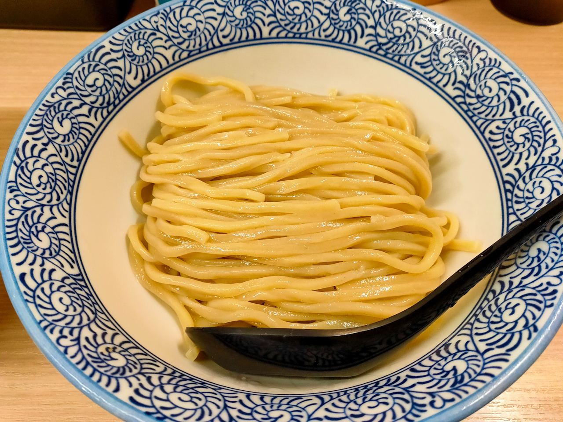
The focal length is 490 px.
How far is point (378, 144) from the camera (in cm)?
20.4
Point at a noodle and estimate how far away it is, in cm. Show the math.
Location: (285, 207)
Opposite edges: (133, 193), (479, 247)
Apparent span = √((479 − 133)² + (247 − 193)²) = 350 px
True span ≈ 13.6 cm
Distance = focal length × true span ÷ apparent span = 490 × 13.6 ÷ 350 = 19.0 cm
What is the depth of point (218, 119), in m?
0.206
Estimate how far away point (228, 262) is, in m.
0.187
